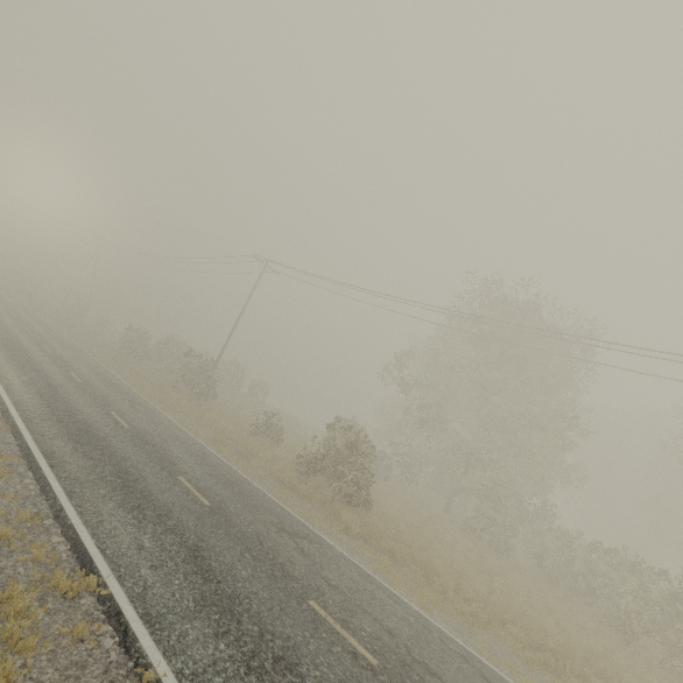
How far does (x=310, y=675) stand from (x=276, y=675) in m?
0.62

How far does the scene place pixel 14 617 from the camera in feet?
17.2

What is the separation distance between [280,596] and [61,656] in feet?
13.2

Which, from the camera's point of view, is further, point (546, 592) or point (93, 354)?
point (93, 354)

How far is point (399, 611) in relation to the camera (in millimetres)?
9730

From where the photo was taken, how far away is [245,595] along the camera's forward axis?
7543 mm

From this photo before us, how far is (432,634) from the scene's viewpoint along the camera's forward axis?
9.36 m

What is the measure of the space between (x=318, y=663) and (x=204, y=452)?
10.6 meters

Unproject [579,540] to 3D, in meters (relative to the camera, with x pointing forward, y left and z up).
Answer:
(19.84, -12.21, -10.21)

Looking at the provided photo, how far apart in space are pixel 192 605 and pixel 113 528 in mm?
2588

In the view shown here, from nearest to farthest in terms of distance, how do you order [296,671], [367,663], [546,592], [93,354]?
[296,671] → [367,663] → [546,592] → [93,354]

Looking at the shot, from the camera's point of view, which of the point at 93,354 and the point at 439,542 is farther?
the point at 93,354

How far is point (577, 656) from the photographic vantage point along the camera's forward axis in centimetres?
1110

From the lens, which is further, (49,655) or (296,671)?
(296,671)

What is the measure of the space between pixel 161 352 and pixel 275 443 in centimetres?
2110

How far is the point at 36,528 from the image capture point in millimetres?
7168

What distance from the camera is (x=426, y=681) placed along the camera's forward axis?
740 centimetres

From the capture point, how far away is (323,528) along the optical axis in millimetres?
13603

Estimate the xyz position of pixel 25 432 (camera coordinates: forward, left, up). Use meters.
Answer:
(10.45, 9.00, -2.61)

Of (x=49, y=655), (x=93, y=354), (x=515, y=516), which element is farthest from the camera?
(x=93, y=354)

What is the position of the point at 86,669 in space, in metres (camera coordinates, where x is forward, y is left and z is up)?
(5.01, 3.39, -4.36)

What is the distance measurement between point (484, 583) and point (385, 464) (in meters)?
13.8
